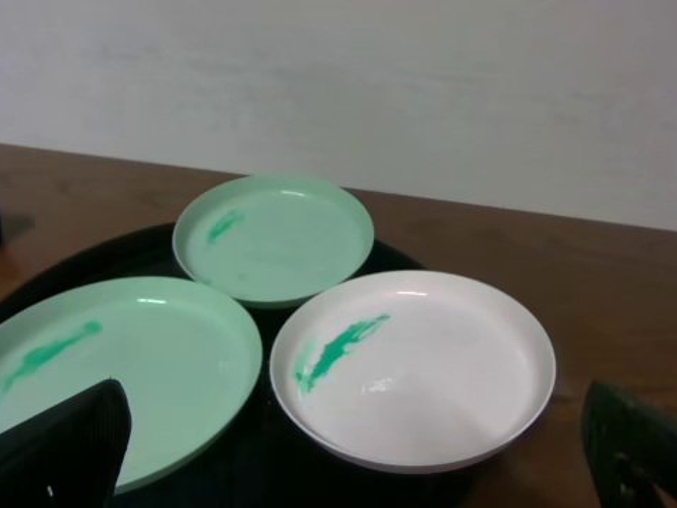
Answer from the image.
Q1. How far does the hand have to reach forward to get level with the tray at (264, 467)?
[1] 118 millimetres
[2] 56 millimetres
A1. 1

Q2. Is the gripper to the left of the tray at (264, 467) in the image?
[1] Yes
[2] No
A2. 2

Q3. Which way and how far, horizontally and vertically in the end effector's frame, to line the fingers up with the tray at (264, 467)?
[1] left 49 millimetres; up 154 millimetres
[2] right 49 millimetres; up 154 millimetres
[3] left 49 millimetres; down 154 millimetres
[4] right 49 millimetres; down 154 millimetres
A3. 3

